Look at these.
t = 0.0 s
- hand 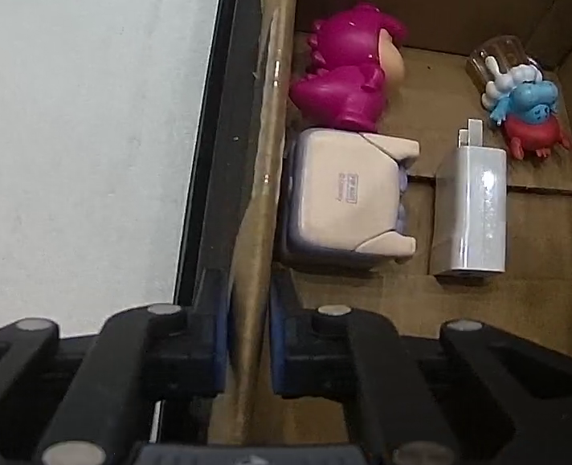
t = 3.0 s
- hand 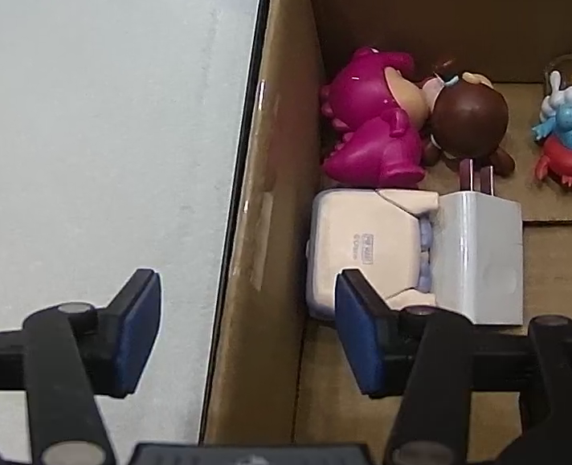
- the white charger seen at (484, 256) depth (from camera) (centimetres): 18.6
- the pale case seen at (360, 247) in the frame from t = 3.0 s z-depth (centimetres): 18.2
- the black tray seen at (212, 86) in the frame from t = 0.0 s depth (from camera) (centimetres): 22.2
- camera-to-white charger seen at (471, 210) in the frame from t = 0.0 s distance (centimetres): 19.8
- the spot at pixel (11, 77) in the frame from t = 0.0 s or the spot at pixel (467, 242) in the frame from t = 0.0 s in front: spot at pixel (467, 242) in the frame from t = 0.0 s
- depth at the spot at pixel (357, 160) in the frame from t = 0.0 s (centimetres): 18.7
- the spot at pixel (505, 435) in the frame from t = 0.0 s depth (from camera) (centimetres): 7.1
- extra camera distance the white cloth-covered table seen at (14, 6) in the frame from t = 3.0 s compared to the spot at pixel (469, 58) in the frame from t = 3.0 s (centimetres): 9.8
